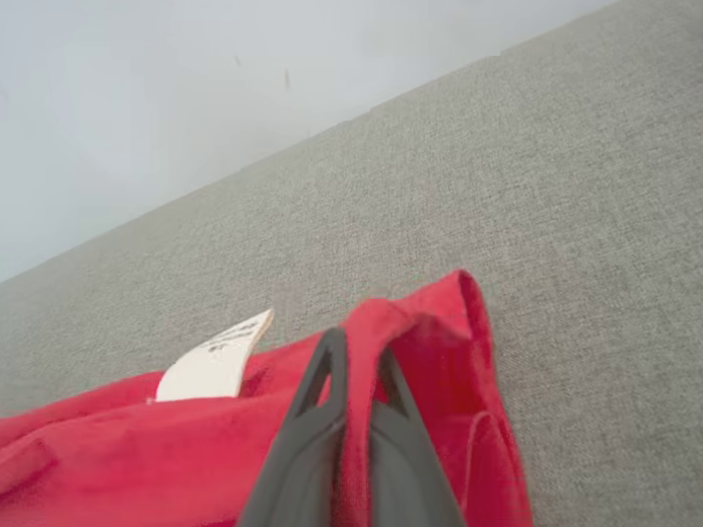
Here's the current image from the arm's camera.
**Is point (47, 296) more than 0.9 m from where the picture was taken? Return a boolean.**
false

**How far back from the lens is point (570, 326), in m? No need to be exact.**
0.15 m

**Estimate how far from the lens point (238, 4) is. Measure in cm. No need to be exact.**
48 cm

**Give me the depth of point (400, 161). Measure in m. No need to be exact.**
0.27 m

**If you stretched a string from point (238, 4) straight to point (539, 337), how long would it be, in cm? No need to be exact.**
44 cm

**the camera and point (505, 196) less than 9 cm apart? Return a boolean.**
false

